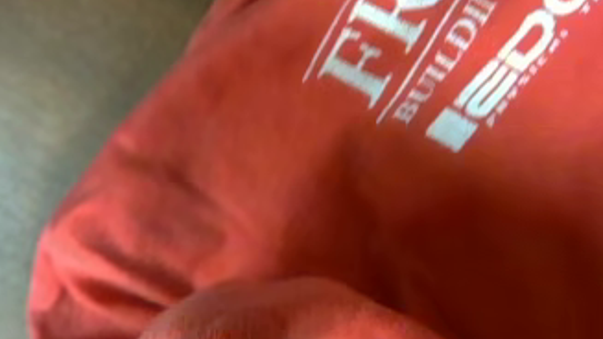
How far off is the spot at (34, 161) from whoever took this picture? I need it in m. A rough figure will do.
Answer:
~0.22 m
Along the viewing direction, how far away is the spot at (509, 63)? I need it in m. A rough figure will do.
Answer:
~0.19 m
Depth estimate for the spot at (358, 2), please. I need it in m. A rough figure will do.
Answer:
~0.18 m
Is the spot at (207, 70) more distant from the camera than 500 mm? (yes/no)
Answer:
no
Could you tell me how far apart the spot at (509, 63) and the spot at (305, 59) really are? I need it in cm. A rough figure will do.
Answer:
~6 cm
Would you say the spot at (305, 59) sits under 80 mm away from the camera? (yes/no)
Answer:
no
